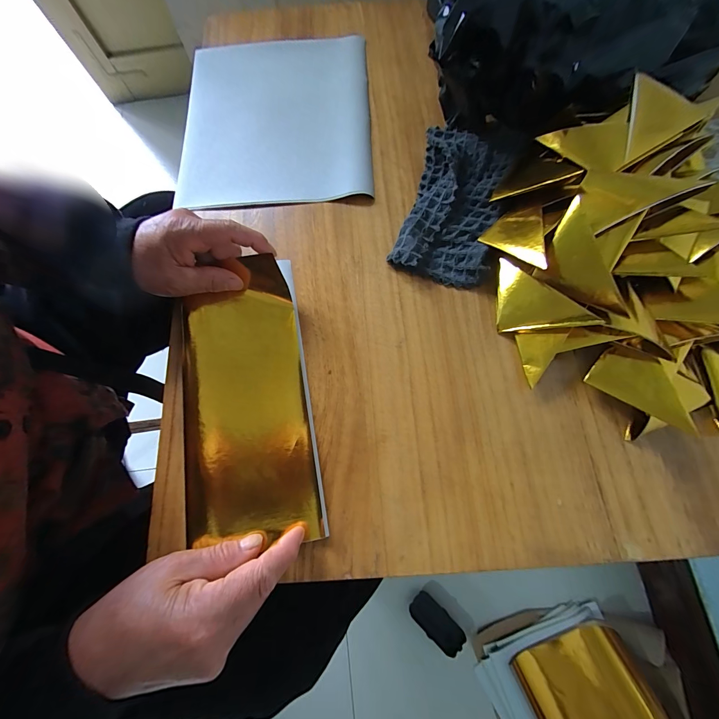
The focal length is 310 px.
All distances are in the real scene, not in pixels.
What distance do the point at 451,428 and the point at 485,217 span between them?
20.4 centimetres

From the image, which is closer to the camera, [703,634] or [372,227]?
[372,227]

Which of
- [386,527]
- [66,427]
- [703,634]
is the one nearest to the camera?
[386,527]

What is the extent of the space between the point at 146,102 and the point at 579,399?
1.342 metres

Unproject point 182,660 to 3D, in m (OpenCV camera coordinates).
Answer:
(-0.095, 0.162, 0.168)

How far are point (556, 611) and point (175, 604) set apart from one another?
72.7cm

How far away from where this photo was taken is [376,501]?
0.247 metres

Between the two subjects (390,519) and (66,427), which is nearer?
(390,519)

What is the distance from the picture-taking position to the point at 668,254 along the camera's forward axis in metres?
0.238

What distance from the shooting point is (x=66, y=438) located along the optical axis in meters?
0.267

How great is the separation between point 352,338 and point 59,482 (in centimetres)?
27.7

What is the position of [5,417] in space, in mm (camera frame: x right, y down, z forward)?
(-222, 36, 195)

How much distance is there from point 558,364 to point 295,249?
0.270 metres

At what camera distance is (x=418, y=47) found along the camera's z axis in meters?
0.394

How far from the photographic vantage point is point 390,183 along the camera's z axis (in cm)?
33.6

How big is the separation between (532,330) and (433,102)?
0.288 meters

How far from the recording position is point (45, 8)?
29.69 inches

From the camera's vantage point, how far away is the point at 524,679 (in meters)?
0.554

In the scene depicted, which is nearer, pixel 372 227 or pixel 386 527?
pixel 386 527

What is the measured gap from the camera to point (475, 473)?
9.87 inches

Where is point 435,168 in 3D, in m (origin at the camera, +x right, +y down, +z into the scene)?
(0.081, -0.205, 0.332)

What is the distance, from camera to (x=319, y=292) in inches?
11.87

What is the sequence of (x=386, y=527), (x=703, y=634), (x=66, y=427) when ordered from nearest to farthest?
(x=386, y=527) → (x=66, y=427) → (x=703, y=634)
